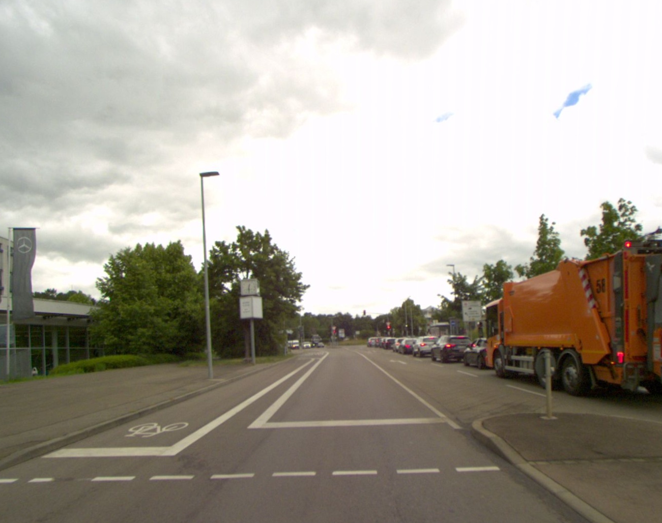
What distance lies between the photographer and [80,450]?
7.20 metres

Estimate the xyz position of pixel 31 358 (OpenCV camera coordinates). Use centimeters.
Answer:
(-1504, 498, 2342)

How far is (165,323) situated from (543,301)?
30864 mm

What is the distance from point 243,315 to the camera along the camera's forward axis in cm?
3480

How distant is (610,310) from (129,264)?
3469cm

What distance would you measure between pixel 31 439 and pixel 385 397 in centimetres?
821

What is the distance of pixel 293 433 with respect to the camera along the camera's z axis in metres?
7.99

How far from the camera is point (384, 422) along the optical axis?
883cm

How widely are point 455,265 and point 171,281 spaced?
26.5 m

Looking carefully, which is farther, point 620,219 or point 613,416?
point 620,219

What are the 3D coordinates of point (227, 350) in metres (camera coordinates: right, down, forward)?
(-8.75, 7.61, 38.85)

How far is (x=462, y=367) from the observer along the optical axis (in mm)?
23318

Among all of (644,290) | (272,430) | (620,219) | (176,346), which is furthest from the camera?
(176,346)

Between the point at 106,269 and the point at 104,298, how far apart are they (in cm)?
250

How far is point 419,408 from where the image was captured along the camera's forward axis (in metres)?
10.3

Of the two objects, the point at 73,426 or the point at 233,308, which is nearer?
the point at 73,426

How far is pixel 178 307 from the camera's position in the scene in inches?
1672

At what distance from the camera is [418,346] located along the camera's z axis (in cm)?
3483

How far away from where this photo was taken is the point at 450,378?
17478 mm

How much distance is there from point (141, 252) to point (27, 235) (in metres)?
21.4

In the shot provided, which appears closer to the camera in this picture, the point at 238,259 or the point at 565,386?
the point at 565,386

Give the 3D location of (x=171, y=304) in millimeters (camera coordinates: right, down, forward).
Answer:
(-12923, 3699, 38075)

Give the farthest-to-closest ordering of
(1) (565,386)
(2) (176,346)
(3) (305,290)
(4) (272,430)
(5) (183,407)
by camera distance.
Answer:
(3) (305,290) > (2) (176,346) > (5) (183,407) > (1) (565,386) > (4) (272,430)
